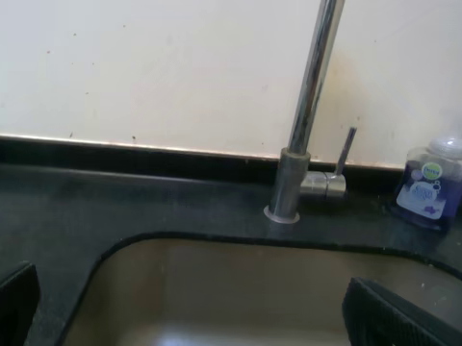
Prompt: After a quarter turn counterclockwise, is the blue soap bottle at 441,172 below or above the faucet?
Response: Above

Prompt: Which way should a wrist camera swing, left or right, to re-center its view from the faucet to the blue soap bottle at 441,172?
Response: Right

